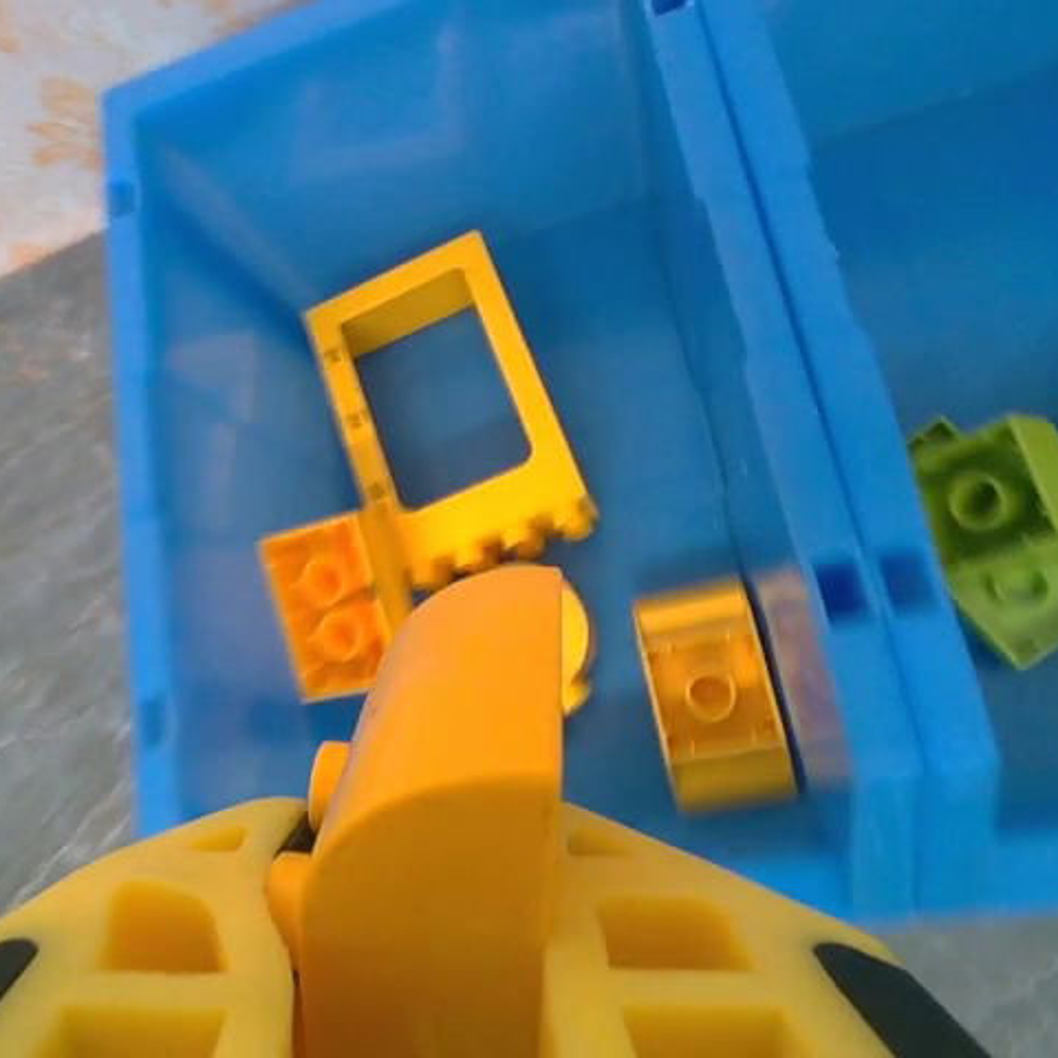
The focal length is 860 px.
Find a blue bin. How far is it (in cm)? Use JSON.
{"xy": [929, 142], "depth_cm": 26.8}
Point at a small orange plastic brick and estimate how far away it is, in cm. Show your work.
Pixel: (699, 640)
Opposite edges: (691, 591), (737, 804)
Span in the image = √((737 - 691)² + (804 - 591)²) = 218 px
Physical span ≈ 5.9 cm
Distance = focal length × physical span / span in the image = 860 × 5.9 / 218 = 23.3 cm
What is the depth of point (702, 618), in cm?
24.1
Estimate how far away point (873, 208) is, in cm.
27.0
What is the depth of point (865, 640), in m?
0.148
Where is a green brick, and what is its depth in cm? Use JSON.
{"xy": [1032, 596], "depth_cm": 21.9}
